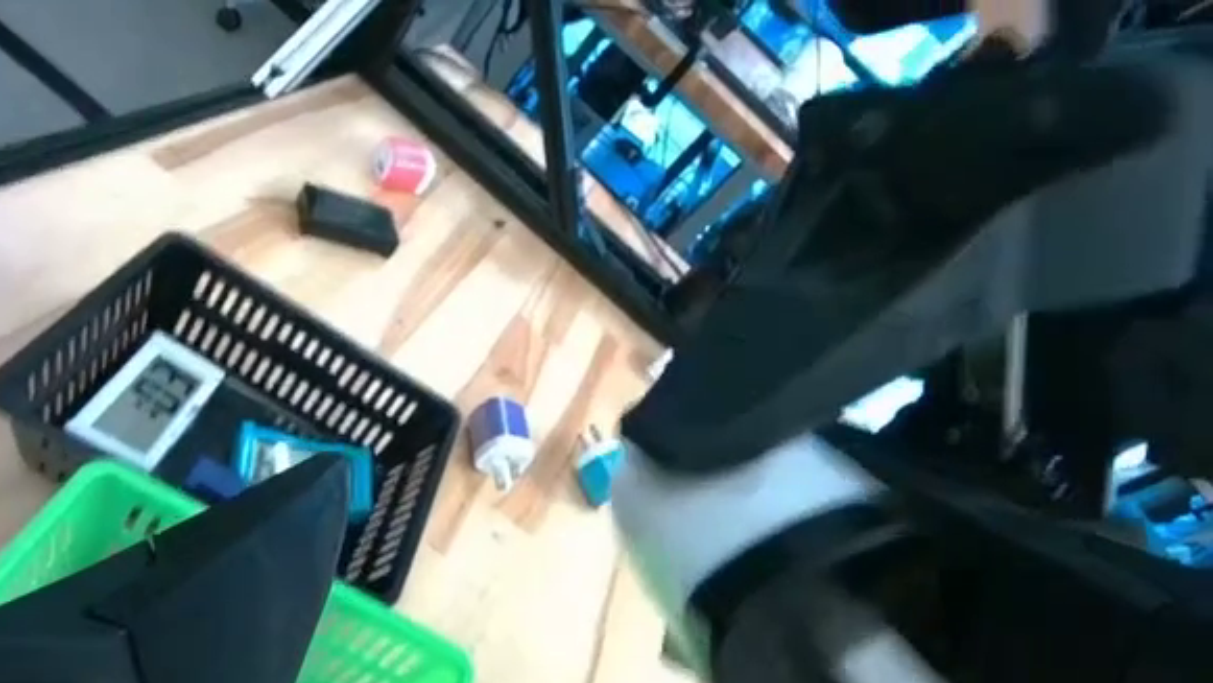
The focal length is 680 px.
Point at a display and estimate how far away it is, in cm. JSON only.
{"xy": [134, 418], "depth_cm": 27.6}
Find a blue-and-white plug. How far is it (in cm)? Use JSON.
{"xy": [602, 450], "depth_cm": 43.5}
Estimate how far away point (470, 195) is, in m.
0.574
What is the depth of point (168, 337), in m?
0.307
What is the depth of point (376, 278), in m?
0.440
